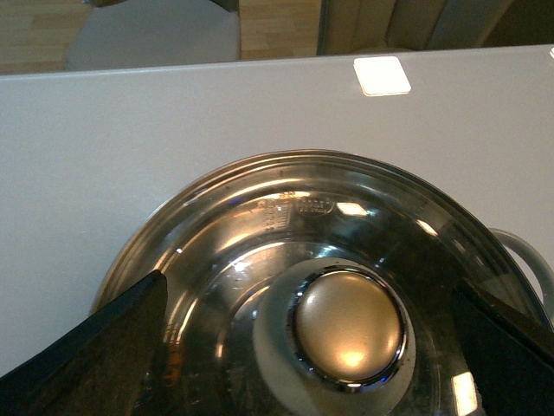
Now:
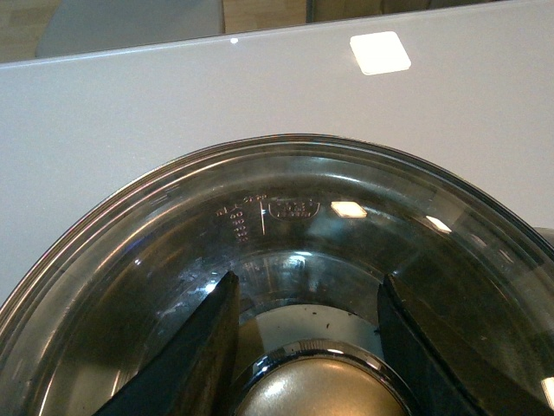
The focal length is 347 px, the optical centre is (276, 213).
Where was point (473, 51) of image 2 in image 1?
[464, 81]
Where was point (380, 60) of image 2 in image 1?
[383, 84]
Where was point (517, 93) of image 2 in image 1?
[499, 119]
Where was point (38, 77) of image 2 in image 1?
[89, 82]
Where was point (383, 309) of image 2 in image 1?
on the gripper
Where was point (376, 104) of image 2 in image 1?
[379, 121]
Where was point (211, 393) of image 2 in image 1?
on the gripper
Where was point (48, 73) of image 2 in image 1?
[97, 79]
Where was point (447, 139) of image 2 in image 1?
[438, 154]
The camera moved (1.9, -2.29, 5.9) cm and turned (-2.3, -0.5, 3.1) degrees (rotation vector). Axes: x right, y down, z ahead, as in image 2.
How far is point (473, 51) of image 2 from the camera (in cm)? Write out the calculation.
Match in image 1: (464, 81)
Lens distortion: small
With the camera's turn undone = (464, 81) rotated by (2.3, 0.5, -3.1) degrees = (463, 54)
Disparity in x = 463 - 473 = -10 px
Pixels from centre = 463 - 276 = 187 px
Depth = (focal length * move right - pixels from centre * move ahead) / disparity = (347 * 1.9 - 187 * 5.9) / (-10) = (659.3 - 1103.3) / (-10) = -444 / (-10) = 44.4 cm
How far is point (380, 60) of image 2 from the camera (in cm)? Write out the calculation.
Match in image 1: (383, 84)
Lens distortion: small
With the camera's turn undone = (383, 84) rotated by (2.3, 0.5, -3.1) degrees = (380, 62)
Disparity in y = 62 - 60 = 2 px, too small to triangulate
Estimated depth ~ 42.6 cm
